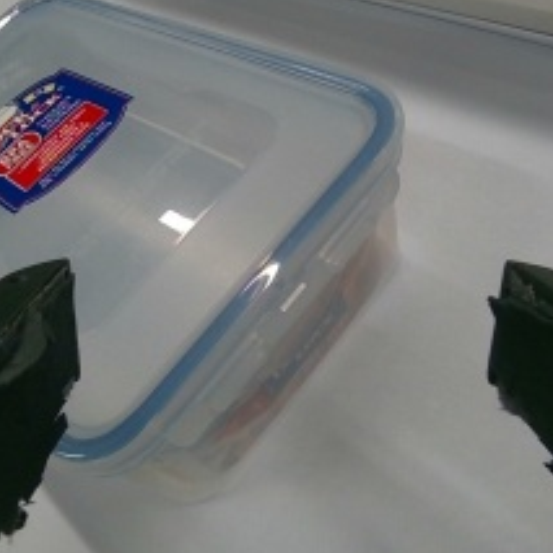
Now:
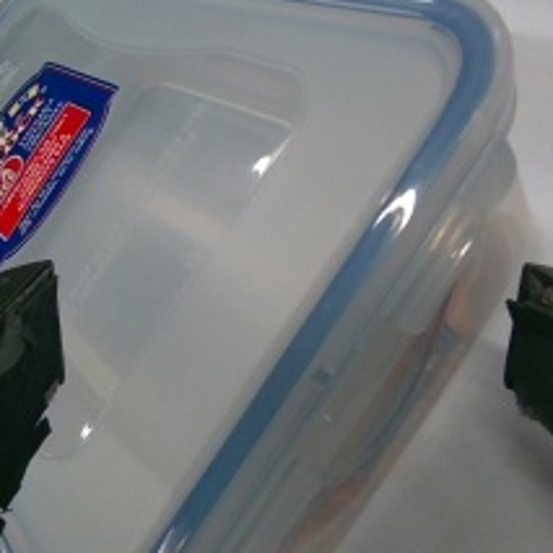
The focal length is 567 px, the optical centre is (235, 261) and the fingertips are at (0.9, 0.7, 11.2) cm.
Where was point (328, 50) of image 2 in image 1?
[293, 103]
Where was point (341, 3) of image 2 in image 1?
[303, 75]
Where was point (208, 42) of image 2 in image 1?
[206, 80]
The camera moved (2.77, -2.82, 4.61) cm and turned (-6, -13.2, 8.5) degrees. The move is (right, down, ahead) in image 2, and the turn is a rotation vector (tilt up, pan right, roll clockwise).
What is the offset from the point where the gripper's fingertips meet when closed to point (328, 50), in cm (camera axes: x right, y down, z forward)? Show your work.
In image 1: (293, 103)
Lens distortion: small
Corrected for the turn = (293, 103) rotated by (6, 13.2, -8.5) degrees = (404, 10)
Parallax in x = 404 - 328 = 76 px
Pixels from centre = 404 - 235 = 169 px
Depth = (focal length × move right - pixels from centre × move ahead) / parallax = (567 × 2.77 - 169 × 4.61) / 76 = (1570.59 - 779.09) / 76 = 791.5 / 76 = 10.4 cm
Right of the camera = (x - centre x) × depth / focal length = (328 - 235) × 10.4 / 567 = 1.7 cm
Down from the camera = (y - centre y) × depth / focal length = (50 - 261) × 10.4 / 567 = -3.9 cm
Offset = (right, down, depth) - fingertips = (1.7, -3.9, 10.4) - (0.9, 0.7, 11.2) = (0.8, -4.6, -0.8) cm
Between the fingers? no
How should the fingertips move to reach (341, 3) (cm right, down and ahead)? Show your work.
In image 1: (303, 75)
Lens distortion: small
Corrected for the turn = (303, 75) rotated by (6, 13.2, -8.5) degrees = (411, -24)
Parallax in x = 411 - 341 = 70 px
Pixels from centre = 411 - 235 = 176 px
Depth = (focal length × move right - pixels from centre × move ahead) / parallax = (567 × 2.77 - 176 × 4.61) / 70 = (1570.59 - 811.36) / 70 = 759.23 / 70 = 10.8 cm
Right of the camera = (x - centre x) × depth / focal length = (341 - 235) × 10.8 / 567 = 2.0 cm
Down from the camera = (y - centre y) × depth / focal length = (3 - 261) × 10.8 / 567 = -4.9 cm
Offset = (right, down, depth) - fingertips = (2.0, -4.9, 10.8) - (0.9, 0.7, 11.2) = (1.1, -5.6, -0.4) cm
Between the fingers? no
